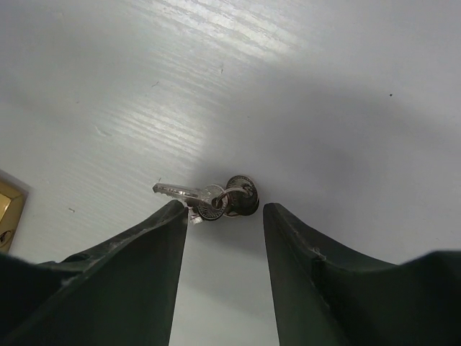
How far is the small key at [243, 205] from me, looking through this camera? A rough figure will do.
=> 16 centimeters.
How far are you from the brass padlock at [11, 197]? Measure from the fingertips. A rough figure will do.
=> 13 centimeters.
